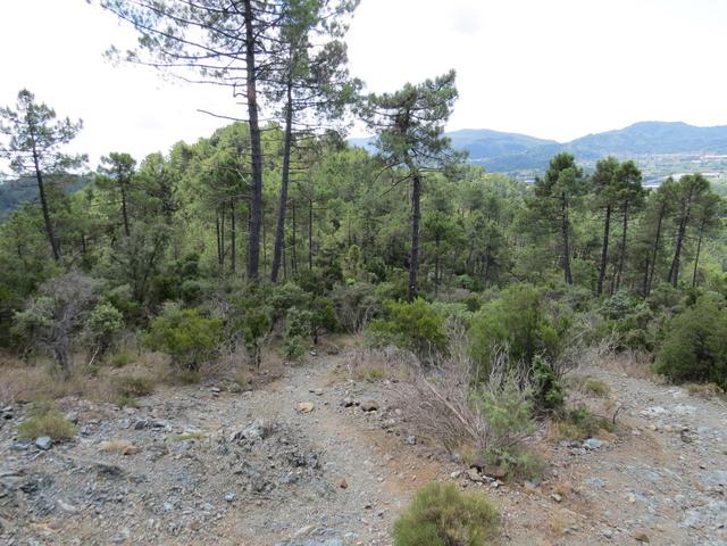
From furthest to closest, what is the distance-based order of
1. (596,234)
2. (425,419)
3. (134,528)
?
(596,234) > (425,419) > (134,528)

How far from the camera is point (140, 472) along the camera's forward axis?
3977 mm

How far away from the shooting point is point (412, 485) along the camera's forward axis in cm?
432

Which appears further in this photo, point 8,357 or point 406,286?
point 406,286

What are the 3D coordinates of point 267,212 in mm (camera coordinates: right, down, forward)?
(-4355, -2757, 19797)

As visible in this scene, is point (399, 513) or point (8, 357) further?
point (8, 357)

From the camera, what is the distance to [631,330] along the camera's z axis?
11.2 metres

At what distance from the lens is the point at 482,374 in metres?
5.80

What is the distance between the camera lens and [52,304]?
602 cm

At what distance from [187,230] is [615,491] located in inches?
974

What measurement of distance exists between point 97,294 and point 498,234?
2273cm

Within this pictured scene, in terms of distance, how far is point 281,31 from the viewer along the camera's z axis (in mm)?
10242

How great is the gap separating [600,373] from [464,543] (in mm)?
7294

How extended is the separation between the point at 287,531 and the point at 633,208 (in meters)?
23.6

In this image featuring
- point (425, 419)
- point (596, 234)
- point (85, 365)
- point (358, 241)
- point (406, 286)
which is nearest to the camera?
point (425, 419)

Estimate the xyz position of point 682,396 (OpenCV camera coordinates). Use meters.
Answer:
(5.53, 2.14, 7.58)

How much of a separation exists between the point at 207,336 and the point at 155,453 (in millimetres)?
2594

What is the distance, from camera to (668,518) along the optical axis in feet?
13.3

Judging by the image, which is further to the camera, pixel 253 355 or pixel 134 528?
pixel 253 355

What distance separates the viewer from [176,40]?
9578mm

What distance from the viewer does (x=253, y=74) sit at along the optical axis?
34.7 feet

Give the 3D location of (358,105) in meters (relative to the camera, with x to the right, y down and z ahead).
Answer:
(-0.14, -4.66, 12.15)

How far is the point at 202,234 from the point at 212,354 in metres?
21.7
